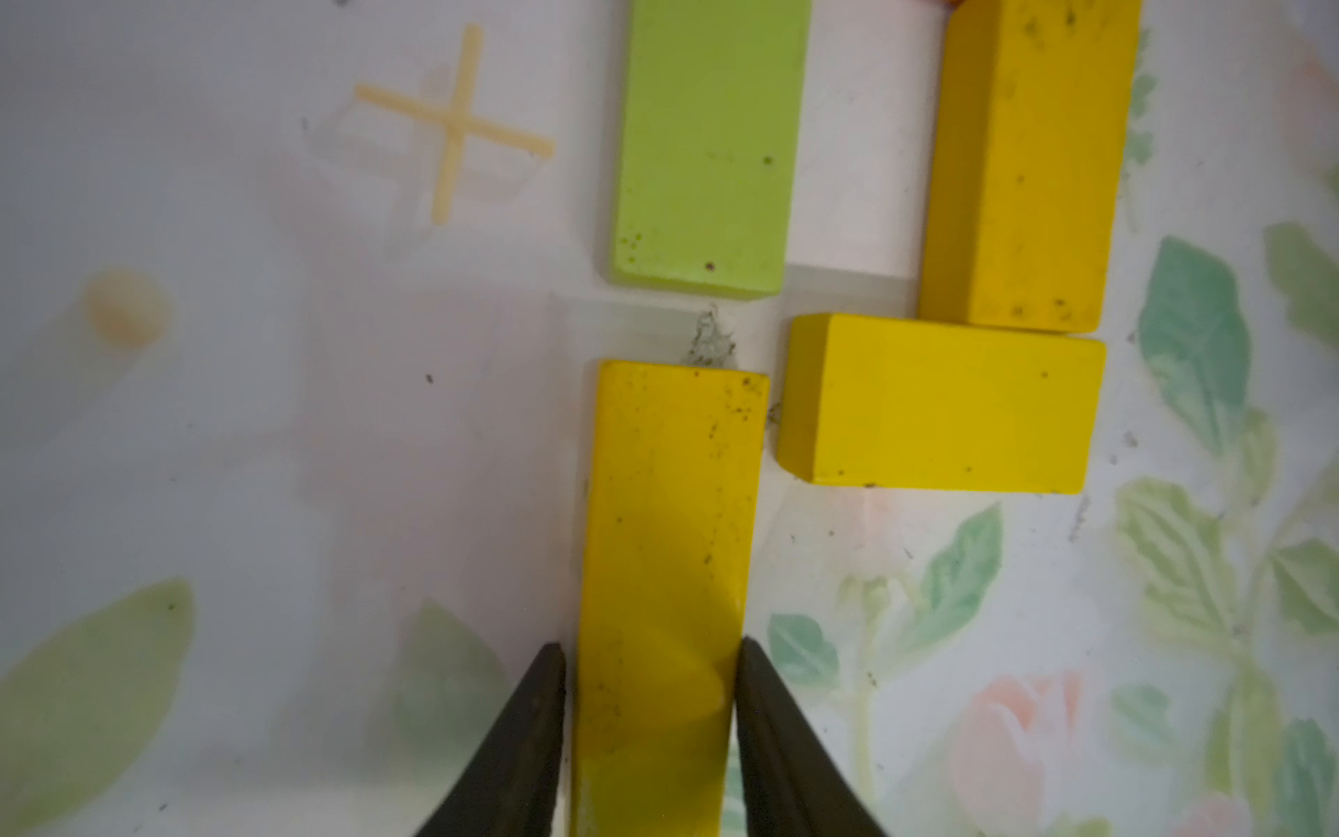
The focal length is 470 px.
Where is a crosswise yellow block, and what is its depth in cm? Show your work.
Pixel: (943, 406)
Edges: (934, 490), (948, 324)
Size in pixels = sqrt((948 - 934)**2 + (490 - 324)**2) = 167 px
Physical size ~ 3.0 cm
Distance = focal length * physical size / size in pixels = 470 * 3.0 / 167 = 8.4 cm
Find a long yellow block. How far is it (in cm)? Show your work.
Pixel: (670, 551)
Edges: (581, 597), (744, 611)
Size in pixels = sqrt((744 - 581)**2 + (611 - 597)**2) = 164 px
Physical size ~ 3.0 cm
Distance = focal length * physical size / size in pixels = 470 * 3.0 / 164 = 8.6 cm
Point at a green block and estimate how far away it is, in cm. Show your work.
Pixel: (706, 146)
Edges: (620, 137), (797, 151)
Size in pixels = sqrt((797 - 620)**2 + (151 - 137)**2) = 178 px
Physical size ~ 3.0 cm
Distance = focal length * physical size / size in pixels = 470 * 3.0 / 178 = 7.9 cm
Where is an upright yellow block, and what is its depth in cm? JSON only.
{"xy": [1022, 160], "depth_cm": 8.7}
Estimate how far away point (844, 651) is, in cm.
10.8
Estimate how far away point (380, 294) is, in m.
0.085
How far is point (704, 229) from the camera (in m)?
0.079
